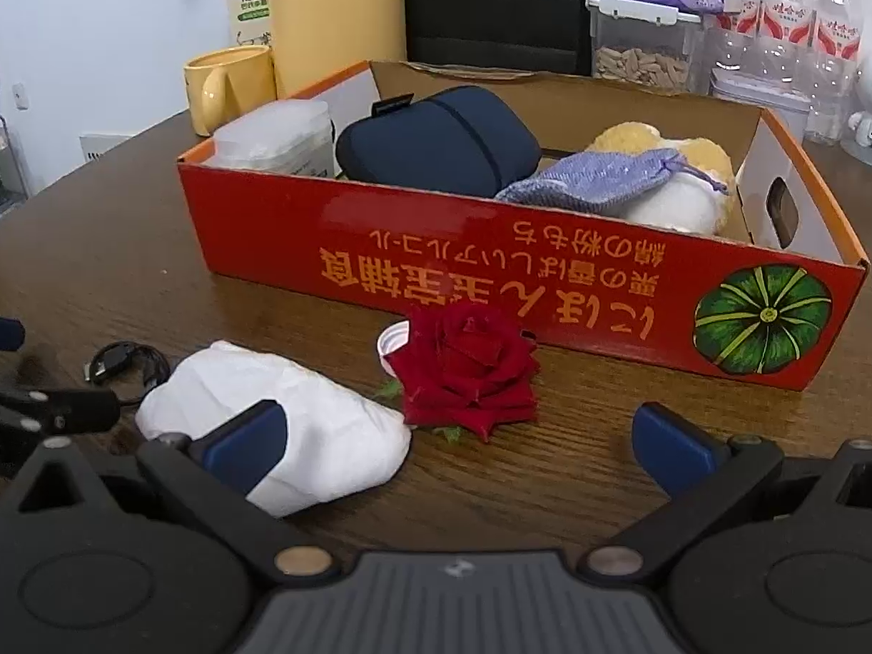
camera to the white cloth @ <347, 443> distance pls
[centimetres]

18.2 cm

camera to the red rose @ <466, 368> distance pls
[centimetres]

18.8 cm

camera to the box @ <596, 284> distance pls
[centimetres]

20.9 cm

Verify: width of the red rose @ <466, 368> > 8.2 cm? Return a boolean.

false

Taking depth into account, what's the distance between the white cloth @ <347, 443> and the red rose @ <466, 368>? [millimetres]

51 mm

